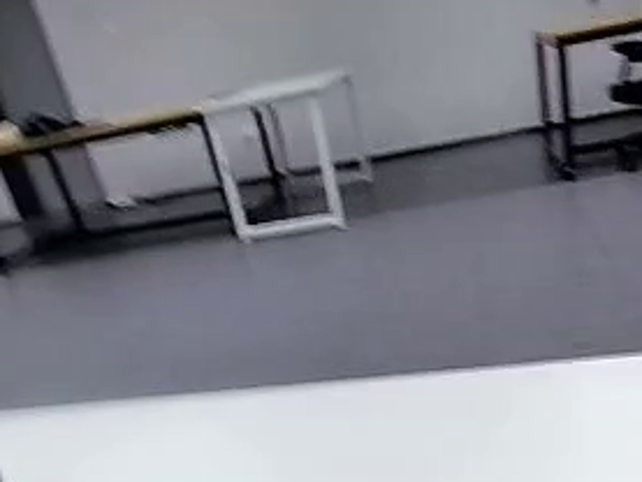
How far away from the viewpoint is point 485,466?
12.46 inches

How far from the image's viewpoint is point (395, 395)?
401 millimetres

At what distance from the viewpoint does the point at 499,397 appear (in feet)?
1.222

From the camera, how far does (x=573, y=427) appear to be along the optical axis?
1.085 ft

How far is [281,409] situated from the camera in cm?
42.0

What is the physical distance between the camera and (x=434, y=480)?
31.5 cm

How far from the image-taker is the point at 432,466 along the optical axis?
326mm

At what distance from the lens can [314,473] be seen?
0.345 meters
